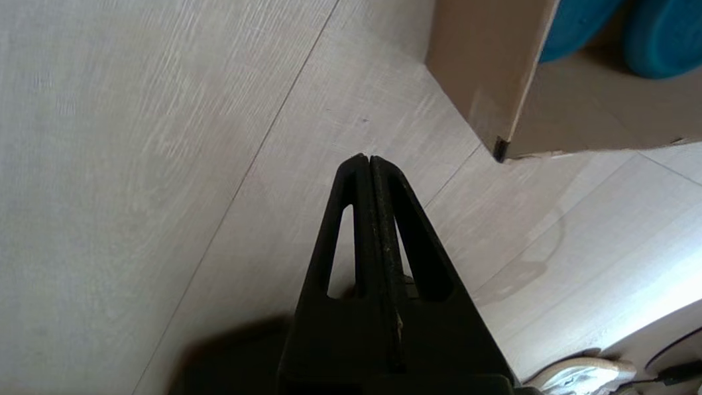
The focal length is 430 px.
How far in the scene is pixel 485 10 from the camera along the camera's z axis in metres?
0.239

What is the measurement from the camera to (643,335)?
905 mm

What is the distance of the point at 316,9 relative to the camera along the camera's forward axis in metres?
0.292

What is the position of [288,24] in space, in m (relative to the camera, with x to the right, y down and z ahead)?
(-0.044, -0.120, 0.295)

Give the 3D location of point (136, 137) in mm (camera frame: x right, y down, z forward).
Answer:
(-169, -47, 329)

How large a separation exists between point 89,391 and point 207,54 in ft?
1.751

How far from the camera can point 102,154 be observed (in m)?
0.332

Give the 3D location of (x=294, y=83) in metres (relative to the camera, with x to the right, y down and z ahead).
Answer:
(-0.044, -0.087, 0.327)

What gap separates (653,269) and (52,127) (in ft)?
2.656

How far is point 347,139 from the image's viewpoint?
0.375 metres

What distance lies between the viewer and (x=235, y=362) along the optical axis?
514 millimetres

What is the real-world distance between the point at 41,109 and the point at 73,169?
0.056m

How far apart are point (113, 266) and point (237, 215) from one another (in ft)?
0.460

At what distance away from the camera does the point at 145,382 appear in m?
0.601

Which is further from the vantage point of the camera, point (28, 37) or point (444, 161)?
point (444, 161)

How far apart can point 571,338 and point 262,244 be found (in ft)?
2.216

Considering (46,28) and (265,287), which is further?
(265,287)

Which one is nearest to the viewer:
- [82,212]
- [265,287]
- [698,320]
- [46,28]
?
[46,28]

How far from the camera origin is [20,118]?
0.297m

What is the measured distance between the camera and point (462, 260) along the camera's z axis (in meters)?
0.551

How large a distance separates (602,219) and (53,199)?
23.69 inches

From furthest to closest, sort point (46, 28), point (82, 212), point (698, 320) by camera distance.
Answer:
1. point (698, 320)
2. point (82, 212)
3. point (46, 28)

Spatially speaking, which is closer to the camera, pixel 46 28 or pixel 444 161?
pixel 46 28
